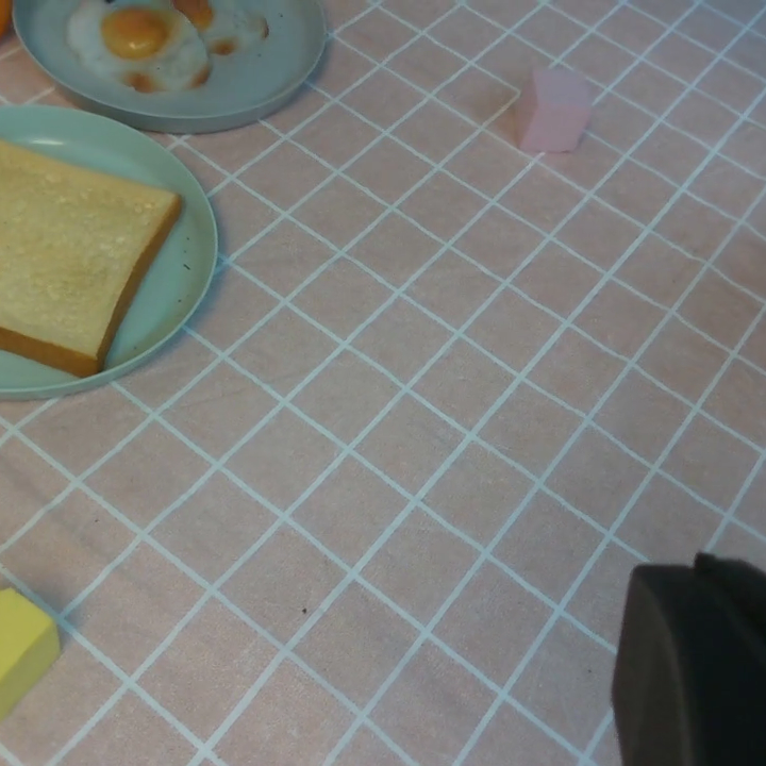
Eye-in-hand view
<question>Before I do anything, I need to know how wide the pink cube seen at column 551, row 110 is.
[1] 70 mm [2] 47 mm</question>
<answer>[2] 47 mm</answer>
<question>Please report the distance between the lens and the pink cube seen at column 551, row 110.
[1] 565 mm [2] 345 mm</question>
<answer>[1] 565 mm</answer>
